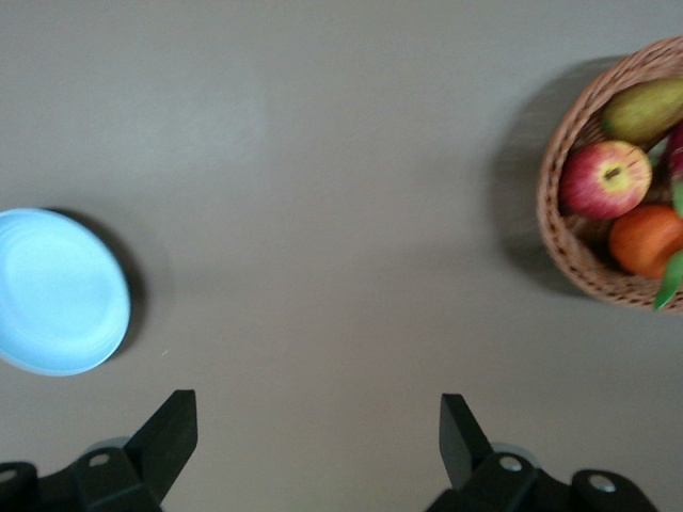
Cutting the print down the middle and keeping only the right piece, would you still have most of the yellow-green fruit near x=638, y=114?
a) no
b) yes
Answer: b
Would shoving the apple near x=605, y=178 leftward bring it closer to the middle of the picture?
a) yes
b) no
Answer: a
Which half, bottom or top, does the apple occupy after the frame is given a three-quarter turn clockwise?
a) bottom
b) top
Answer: b
